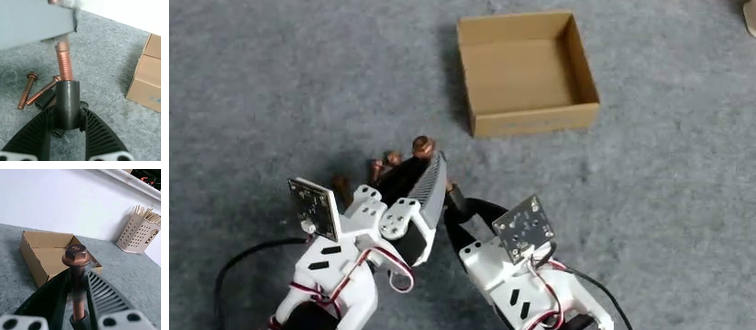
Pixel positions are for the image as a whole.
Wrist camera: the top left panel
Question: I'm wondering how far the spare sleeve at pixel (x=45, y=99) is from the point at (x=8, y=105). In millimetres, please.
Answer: That's roughly 59 millimeters.

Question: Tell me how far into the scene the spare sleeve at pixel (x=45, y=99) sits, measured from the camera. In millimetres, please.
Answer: About 238 millimeters.

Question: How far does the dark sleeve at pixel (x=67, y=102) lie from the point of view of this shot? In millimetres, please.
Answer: Roughly 114 millimeters from the viewpoint.

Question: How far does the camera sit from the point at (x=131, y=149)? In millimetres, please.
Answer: Around 203 millimeters.

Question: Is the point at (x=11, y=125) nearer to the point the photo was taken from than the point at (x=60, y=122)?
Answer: no

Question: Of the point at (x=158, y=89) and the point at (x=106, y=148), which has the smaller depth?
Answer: The point at (x=106, y=148), by the look of it.

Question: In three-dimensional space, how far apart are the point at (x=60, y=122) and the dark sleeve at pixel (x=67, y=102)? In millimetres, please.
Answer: Best guess: 16 millimeters.

